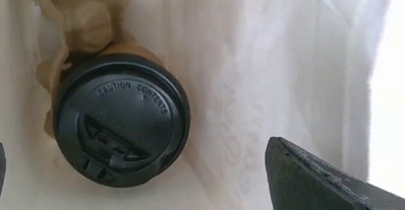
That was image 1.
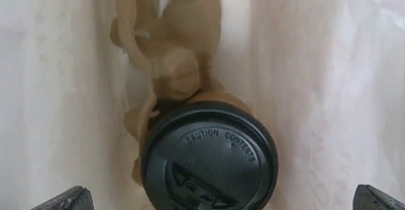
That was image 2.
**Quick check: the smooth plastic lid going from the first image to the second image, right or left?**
right

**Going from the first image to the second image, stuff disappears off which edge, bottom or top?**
bottom

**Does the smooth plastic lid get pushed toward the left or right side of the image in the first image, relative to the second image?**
left

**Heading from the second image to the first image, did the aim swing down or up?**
down

